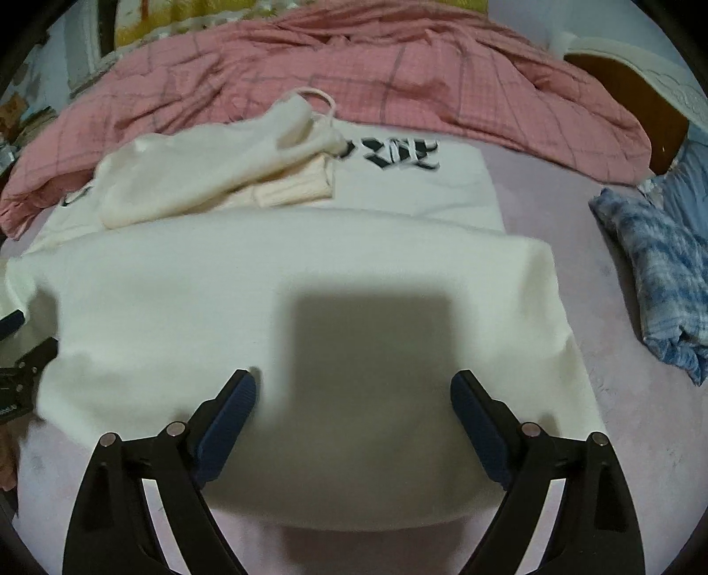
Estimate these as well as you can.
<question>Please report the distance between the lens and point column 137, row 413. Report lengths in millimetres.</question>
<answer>101 mm</answer>
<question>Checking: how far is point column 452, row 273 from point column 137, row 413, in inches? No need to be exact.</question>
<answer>7 in</answer>
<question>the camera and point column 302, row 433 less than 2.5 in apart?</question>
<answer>nope</answer>
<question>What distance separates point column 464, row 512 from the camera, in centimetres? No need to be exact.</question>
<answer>8 cm</answer>
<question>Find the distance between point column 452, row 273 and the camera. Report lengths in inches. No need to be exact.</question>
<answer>6 in</answer>
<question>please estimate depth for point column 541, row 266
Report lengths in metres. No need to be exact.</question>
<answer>0.14 m</answer>
